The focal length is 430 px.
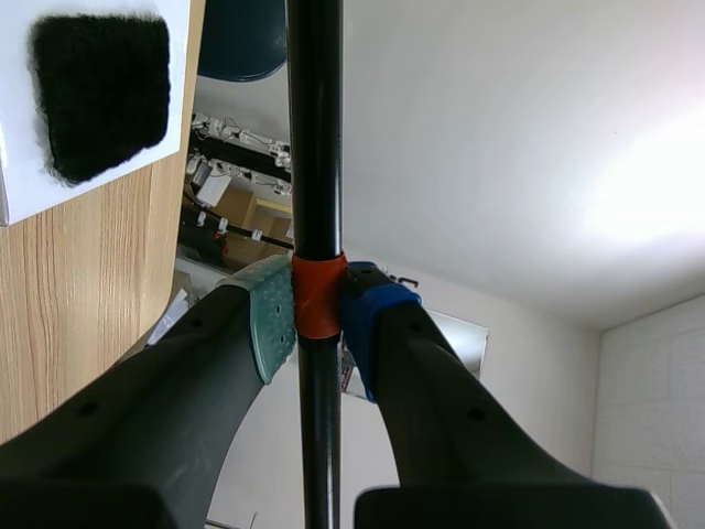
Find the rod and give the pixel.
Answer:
(314, 144)

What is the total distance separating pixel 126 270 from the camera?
1.498 feet

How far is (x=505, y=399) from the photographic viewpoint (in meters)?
2.444

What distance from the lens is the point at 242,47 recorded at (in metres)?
0.501

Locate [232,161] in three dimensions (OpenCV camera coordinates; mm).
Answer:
(-543, -432, 1851)

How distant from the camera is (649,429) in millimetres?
2005

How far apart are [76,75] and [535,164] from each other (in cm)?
160.6

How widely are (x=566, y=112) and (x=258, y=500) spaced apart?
227.7 centimetres

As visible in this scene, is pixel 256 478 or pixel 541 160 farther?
pixel 256 478

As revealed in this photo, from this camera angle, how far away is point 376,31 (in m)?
1.295

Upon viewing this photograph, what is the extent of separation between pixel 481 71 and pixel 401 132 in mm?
410

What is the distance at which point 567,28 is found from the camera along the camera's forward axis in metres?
1.111

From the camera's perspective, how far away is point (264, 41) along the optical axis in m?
0.507

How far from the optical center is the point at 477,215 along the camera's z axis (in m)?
1.959

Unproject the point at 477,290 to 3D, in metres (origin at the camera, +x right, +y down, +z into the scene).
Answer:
(0.718, 0.174, 2.623)

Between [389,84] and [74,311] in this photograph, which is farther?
[389,84]

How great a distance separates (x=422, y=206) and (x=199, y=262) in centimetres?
120.8

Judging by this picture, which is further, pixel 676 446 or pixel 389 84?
pixel 676 446
